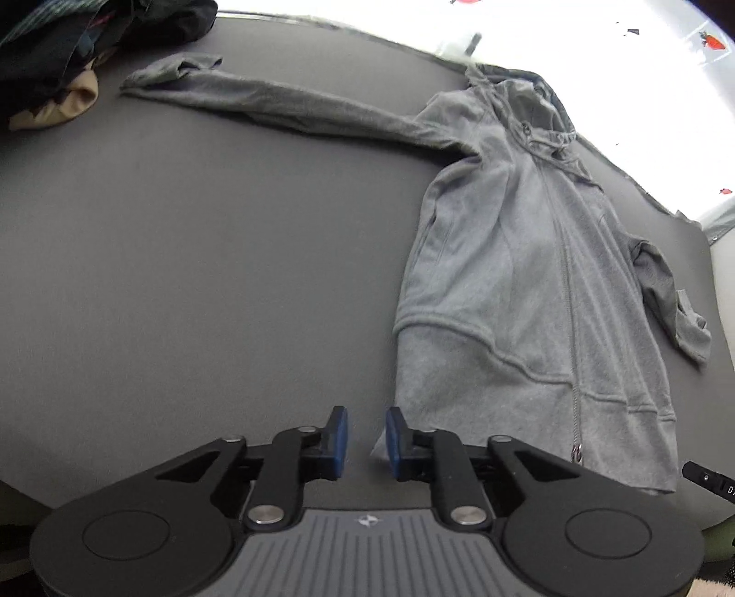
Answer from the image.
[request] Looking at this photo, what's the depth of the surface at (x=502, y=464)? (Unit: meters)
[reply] 0.078m
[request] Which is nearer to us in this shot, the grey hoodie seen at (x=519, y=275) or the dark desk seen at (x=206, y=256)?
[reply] the dark desk
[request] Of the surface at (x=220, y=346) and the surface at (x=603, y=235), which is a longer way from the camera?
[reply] the surface at (x=603, y=235)
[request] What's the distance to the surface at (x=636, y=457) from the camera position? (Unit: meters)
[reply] 0.242m
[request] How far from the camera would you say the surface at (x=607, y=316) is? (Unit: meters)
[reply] 0.301m
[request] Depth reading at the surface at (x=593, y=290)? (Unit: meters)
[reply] 0.310m
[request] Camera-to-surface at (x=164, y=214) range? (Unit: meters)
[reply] 0.203m
